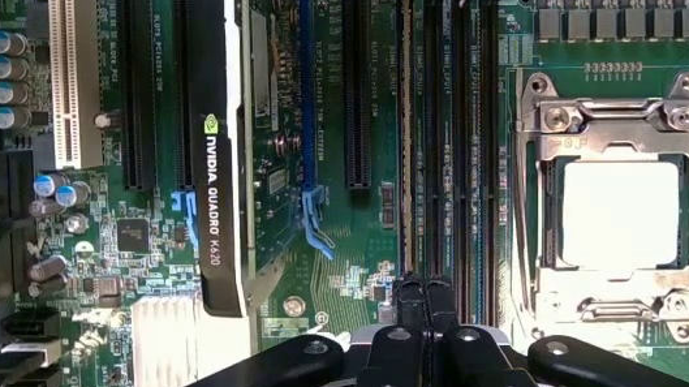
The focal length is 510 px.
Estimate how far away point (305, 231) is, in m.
0.183
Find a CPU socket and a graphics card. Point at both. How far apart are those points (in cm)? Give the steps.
CPU socket: pixel (621, 210), depth ~ 18.8 cm
Graphics card: pixel (219, 185), depth ~ 12.4 cm
Difference across the image ~ 12.9 cm
Depth difference = 18.8 - 12.4 = 6.4 cm
Straight-line distance = sqrt(difference across the image**2 + depth difference**2) = sqrt(12.9**2 + 6.4**2) = 14.4 cm
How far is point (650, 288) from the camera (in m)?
0.191
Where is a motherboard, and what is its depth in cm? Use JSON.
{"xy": [356, 262], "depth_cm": 19.7}
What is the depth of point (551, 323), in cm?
19.5
